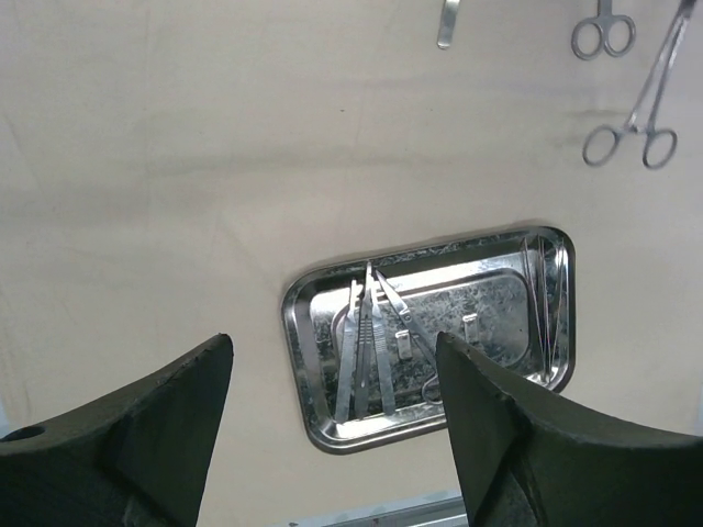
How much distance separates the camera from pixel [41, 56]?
25.8 cm
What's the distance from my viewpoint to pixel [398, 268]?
33.7 cm
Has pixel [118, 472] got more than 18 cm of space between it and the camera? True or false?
False
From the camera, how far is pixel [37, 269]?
28.9 cm
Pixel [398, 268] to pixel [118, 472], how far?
27.6 cm
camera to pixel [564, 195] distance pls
35.1 cm
